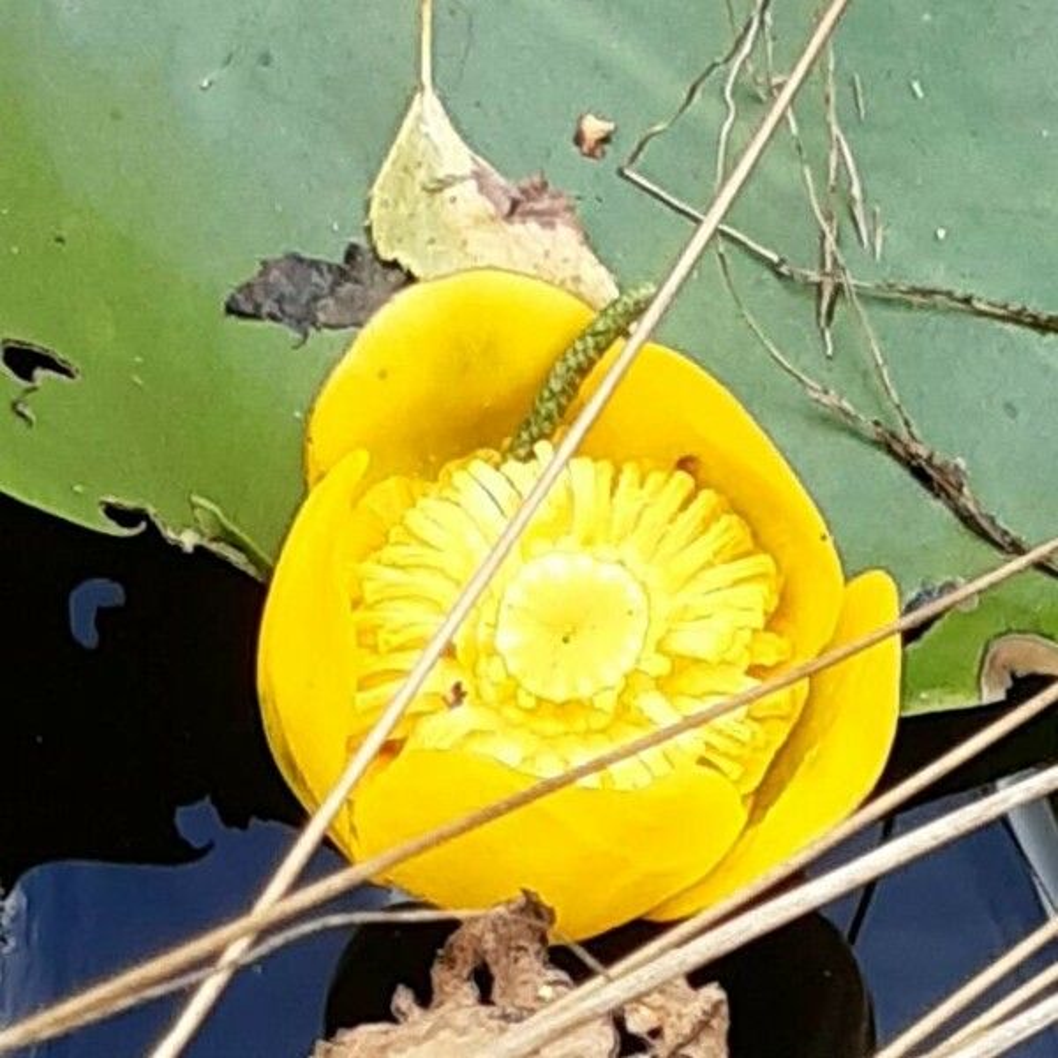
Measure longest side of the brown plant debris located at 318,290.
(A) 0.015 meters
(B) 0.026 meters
(A)
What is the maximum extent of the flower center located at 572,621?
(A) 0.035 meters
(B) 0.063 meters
(A)
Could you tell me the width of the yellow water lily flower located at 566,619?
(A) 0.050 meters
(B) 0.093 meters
(A)
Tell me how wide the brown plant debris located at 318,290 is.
0.006 meters
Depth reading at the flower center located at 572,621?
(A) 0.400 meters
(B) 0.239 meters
(B)
